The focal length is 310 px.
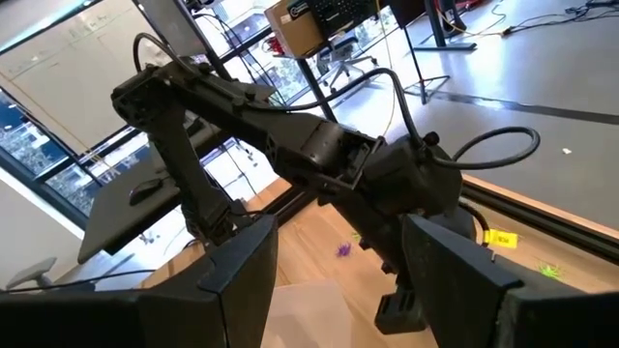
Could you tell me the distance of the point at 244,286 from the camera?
2.70 inches

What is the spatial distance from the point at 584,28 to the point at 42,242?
4808mm

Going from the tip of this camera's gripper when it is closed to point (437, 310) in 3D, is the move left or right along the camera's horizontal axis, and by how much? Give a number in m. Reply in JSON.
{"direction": "right", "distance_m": 0.021}

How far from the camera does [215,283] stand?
60 mm

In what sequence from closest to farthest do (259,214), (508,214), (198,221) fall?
1. (508,214)
2. (198,221)
3. (259,214)

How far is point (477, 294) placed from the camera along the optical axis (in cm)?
6.5

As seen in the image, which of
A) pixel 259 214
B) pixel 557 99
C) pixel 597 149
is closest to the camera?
pixel 259 214

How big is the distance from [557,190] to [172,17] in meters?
1.69

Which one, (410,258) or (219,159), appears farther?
(219,159)

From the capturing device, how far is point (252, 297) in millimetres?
75

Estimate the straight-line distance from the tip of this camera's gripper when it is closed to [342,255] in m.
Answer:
0.45

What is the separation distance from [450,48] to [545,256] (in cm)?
310.9

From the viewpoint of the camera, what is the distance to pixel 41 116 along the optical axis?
241.6 cm

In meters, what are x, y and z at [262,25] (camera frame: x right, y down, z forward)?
(-0.551, -1.538, 3.240)

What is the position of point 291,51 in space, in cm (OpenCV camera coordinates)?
(-16.9, -86.0, 220.4)

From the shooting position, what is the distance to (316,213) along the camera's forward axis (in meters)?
0.66

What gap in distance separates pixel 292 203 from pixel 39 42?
280.5cm

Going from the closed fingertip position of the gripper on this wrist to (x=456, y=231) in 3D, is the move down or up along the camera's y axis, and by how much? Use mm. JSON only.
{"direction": "down", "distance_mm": 35}

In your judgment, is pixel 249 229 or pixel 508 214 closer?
pixel 249 229

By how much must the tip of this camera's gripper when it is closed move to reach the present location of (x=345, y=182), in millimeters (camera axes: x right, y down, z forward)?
(18, -10, 186)

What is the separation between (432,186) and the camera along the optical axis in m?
0.27

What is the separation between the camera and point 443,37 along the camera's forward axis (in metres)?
3.08

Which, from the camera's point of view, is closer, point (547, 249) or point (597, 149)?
point (547, 249)

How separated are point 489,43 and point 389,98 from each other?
1013 mm

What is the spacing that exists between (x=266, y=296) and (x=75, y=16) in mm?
3214

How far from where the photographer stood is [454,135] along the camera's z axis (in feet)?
6.71

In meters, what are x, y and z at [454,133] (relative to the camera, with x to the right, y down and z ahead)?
(0.909, -0.261, 2.053)
